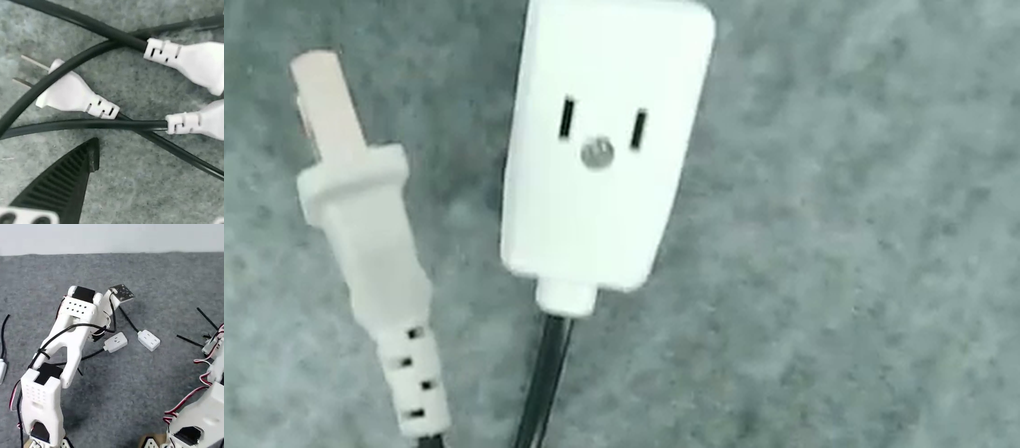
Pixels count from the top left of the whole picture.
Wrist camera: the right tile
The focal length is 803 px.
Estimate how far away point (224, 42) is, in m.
0.15
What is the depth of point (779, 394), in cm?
17.7
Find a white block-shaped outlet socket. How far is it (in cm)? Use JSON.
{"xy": [601, 132], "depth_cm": 13.6}
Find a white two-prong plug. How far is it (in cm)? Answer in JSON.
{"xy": [361, 215], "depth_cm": 11.2}
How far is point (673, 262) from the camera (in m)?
0.17
